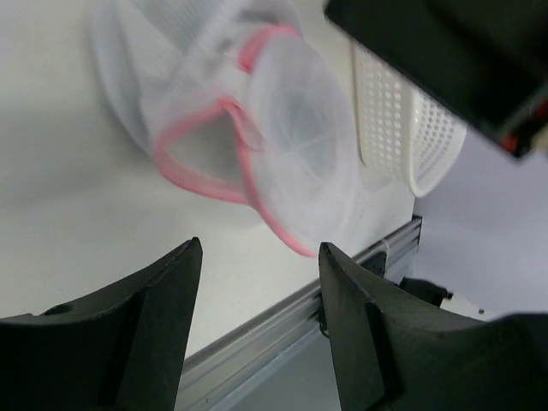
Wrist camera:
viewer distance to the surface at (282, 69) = 0.215 m
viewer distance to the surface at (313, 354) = 0.519 m
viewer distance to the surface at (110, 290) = 0.089 m
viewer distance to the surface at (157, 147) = 0.167 m
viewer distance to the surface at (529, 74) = 0.108 m
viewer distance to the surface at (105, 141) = 0.226 m
